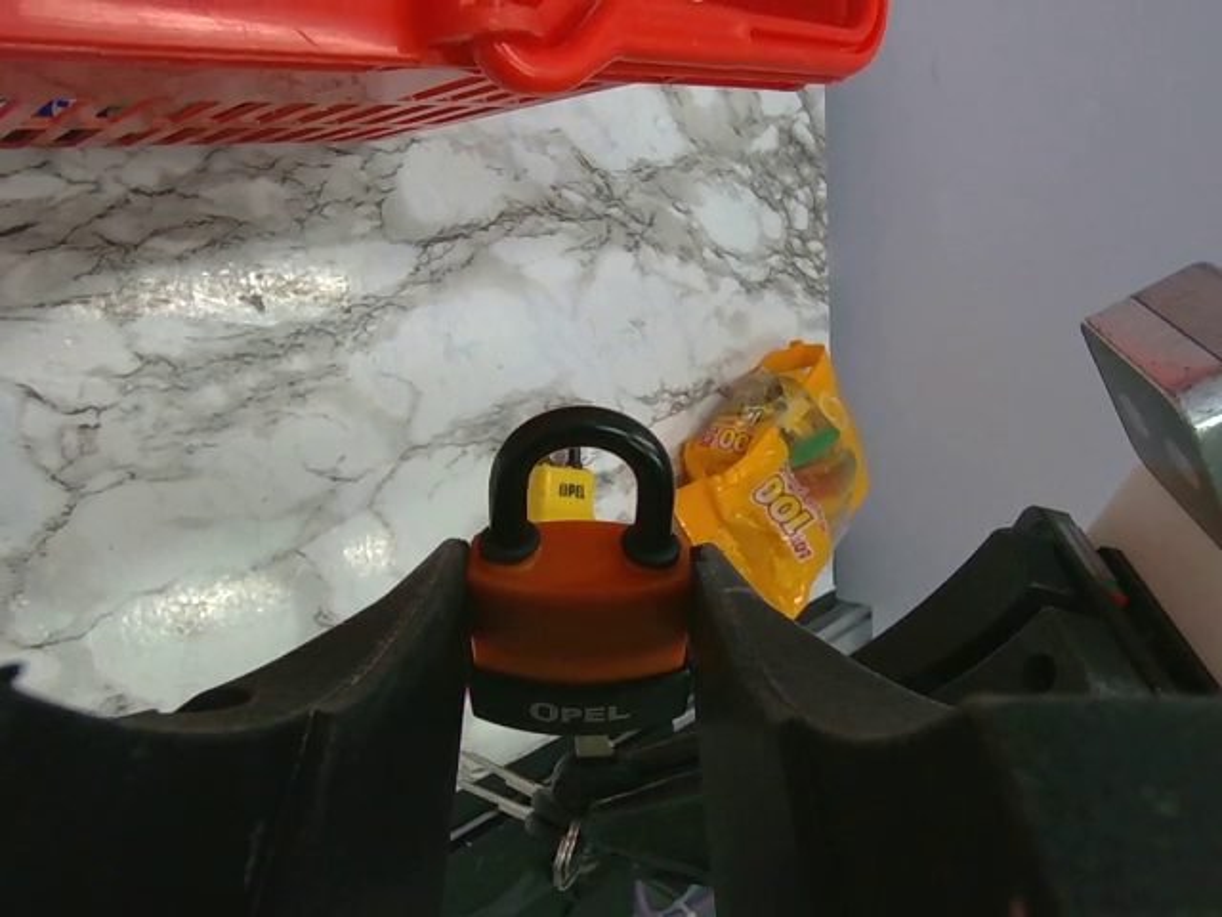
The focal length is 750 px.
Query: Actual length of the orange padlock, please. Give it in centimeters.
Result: 5.9
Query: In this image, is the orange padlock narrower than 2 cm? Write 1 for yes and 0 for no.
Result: 0
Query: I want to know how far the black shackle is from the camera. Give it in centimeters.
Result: 13.3
